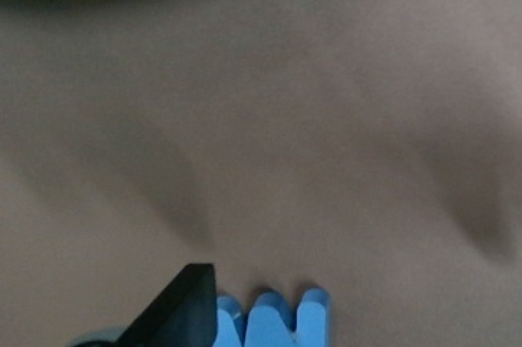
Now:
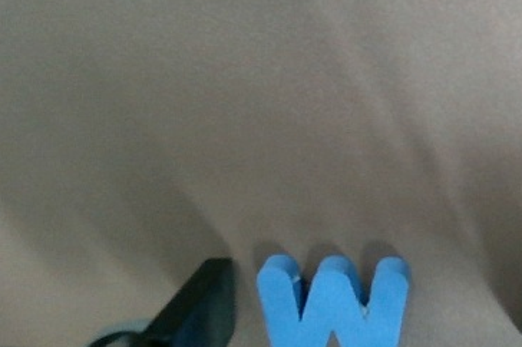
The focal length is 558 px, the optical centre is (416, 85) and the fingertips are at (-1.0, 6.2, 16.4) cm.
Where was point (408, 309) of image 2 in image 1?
[330, 330]
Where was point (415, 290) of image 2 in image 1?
[335, 313]
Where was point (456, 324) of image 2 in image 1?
[375, 337]
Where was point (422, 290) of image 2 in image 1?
[342, 312]
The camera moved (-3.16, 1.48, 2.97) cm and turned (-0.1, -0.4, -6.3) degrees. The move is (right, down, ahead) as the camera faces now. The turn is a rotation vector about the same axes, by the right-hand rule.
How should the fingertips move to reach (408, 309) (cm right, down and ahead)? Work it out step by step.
In image 1: (330, 330)
Lens distortion: small
Corrected for the turn = (330, 330) rotated by (0.1, 0.4, 6.3) degrees = (308, 318)
Parallax in x = 308 - 408 = -100 px
Pixels from centre = 308 - 416 = -108 px
Depth = (focal length * move right - pixels from centre * move ahead) / parallax = (558 * (-3.16) - (-108) * 2.97) / (-100) = (-1763.28 - (-320.76)) / (-100) = -1442.52 / (-100) = 14.4 cm
Right of the camera = (x - centre x) * depth / focal length = (408 - 416) * 14.4 / 558 = -0.2 cm
Down from the camera = (y - centre y) * depth / focal length = (309 - 85) * 14.4 / 558 = 5.8 cm
Offset = (right, down, depth) - fingertips = (-0.2, 5.8, 14.4) - (-1.0, 6.2, 16.4) = (0.8, -0.4, -2.0) cm
Between the fingers? yes
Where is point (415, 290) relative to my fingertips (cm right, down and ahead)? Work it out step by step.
In image 1: (335, 313)
Lens distortion: small
Corrected for the turn = (335, 313) rotated by (0.1, 0.4, 6.3) degrees = (315, 302)
Parallax in x = 315 - 415 = -100 px
Pixels from centre = 315 - 416 = -101 px
Depth = (focal length * move right - pixels from centre * move ahead) / parallax = (558 * (-3.16) - (-101) * 2.97) / (-100) = (-1763.28 - (-299.97)) / (-100) = -1463.31 / (-100) = 14.6 cm
Right of the camera = (x - centre x) * depth / focal length = (415 - 416) * 14.6 / 558 = 0.0 cm
Down from the camera = (y - centre y) * depth / focal length = (290 - 85) * 14.6 / 558 = 5.4 cm
Offset = (right, down, depth) - fingertips = (0.0, 5.4, 14.6) - (-1.0, 6.2, 16.4) = (1.0, -0.8, -1.8) cm
Between the fingers? yes
